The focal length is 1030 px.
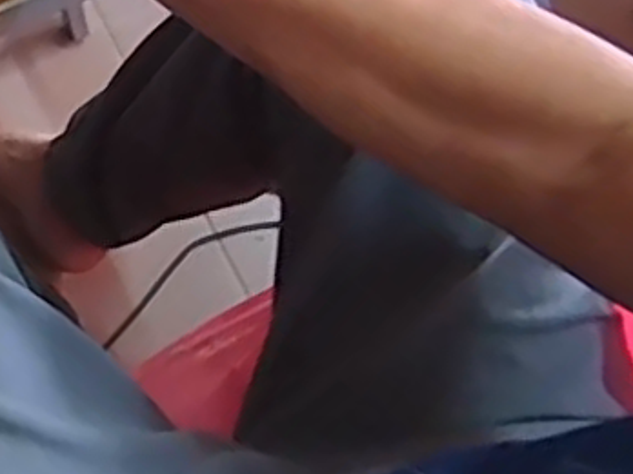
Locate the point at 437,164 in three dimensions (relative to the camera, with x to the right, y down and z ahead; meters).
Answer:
(0.046, -0.030, 0.437)

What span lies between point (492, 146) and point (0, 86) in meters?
0.62

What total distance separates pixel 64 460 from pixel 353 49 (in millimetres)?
232

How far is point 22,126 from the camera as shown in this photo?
3.023 ft

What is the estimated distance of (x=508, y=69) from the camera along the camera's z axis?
0.42 metres

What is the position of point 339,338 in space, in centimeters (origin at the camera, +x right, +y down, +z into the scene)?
(0.9, 5.3, 56.8)

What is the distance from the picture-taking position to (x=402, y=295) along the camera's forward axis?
55.4cm

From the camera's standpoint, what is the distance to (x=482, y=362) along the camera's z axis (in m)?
0.54

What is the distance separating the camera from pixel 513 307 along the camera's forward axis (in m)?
0.54

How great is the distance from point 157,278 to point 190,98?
0.33m

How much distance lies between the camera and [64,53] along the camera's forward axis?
0.94 metres

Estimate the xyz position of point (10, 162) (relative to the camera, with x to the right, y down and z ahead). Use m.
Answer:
(-0.249, -0.061, 0.814)

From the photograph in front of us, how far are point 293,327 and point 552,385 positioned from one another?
0.422 feet

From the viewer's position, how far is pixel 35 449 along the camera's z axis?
0.47 m

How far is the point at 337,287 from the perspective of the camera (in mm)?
568

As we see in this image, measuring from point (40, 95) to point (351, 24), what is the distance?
0.58 meters

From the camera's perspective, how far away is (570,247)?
17.08 inches
